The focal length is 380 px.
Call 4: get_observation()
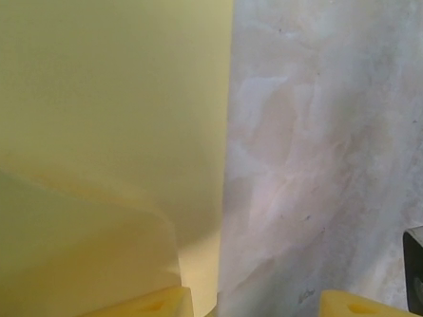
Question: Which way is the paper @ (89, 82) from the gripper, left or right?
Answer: left

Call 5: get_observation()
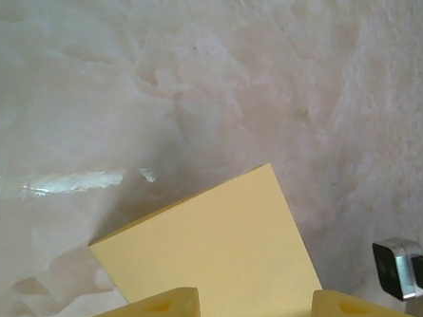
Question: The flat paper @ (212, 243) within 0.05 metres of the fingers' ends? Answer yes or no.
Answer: No.

